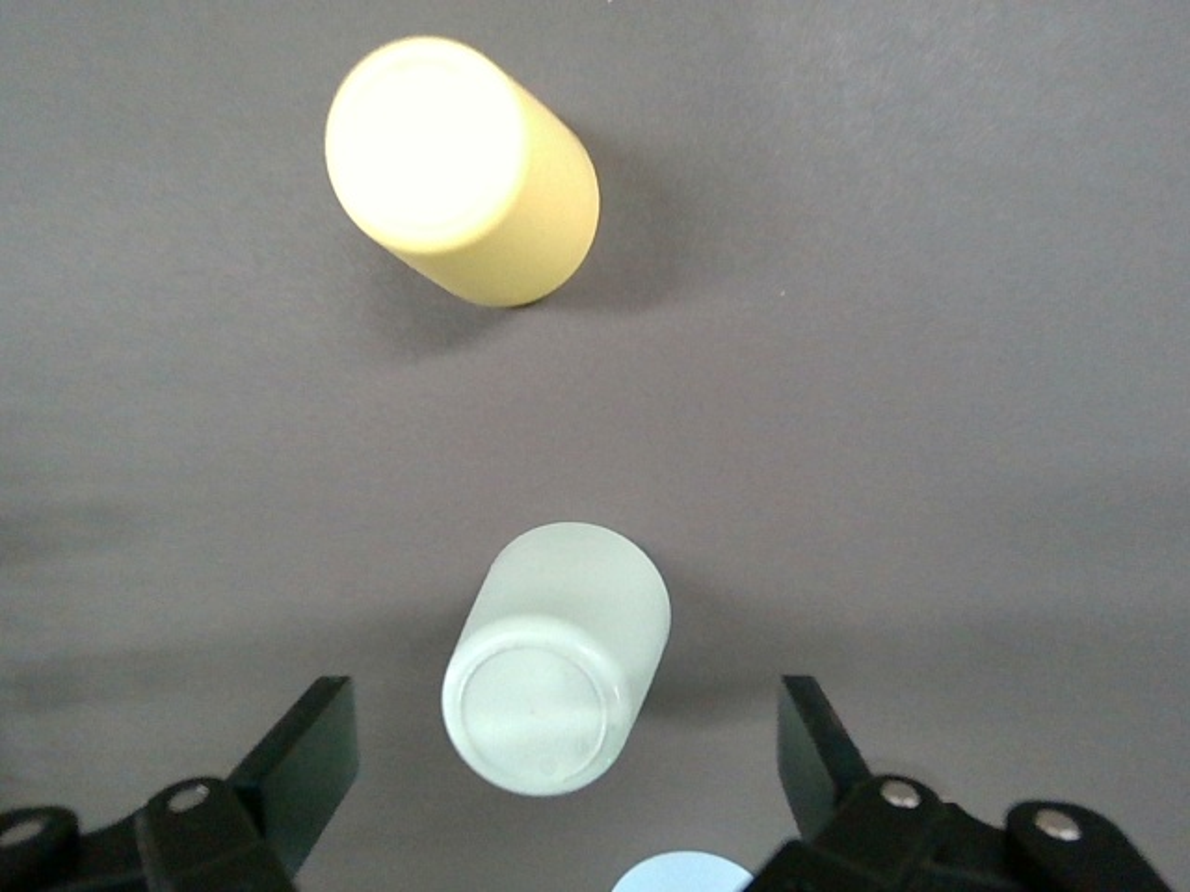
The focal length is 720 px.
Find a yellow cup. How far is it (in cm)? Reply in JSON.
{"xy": [452, 166], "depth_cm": 19.0}
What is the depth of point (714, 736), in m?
0.296
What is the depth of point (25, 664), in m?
0.319
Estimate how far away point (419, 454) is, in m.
0.291
